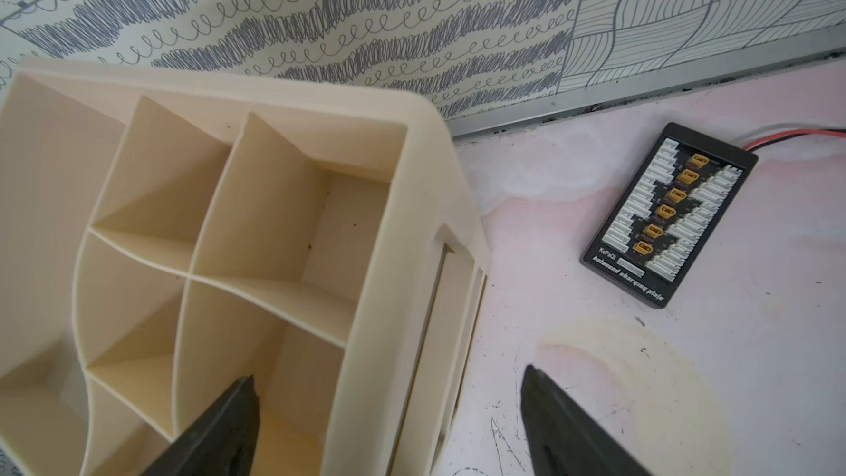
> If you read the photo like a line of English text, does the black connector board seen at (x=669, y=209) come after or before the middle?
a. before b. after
b
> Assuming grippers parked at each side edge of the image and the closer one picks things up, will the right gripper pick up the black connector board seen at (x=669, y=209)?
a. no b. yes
b
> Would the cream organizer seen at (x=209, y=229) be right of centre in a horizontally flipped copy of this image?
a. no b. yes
b
